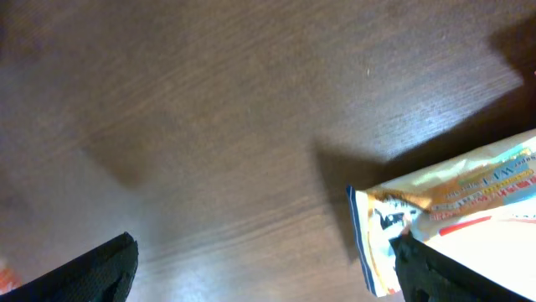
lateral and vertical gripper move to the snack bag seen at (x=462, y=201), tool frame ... right 16 centimeters / down 6 centimeters
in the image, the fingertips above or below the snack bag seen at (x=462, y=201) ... below
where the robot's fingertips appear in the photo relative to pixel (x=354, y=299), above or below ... above
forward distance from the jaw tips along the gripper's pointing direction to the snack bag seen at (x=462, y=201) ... 11 centimeters
